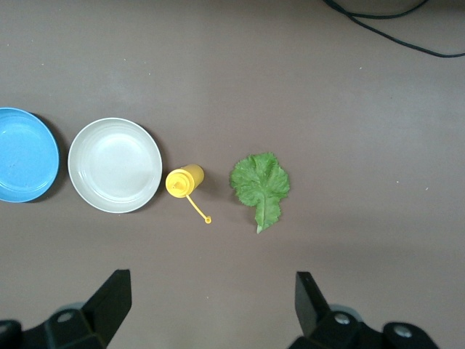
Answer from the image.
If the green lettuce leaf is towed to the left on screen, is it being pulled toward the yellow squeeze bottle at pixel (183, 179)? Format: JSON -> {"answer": "yes"}
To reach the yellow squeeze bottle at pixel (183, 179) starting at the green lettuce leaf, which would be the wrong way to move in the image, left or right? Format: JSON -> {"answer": "right"}
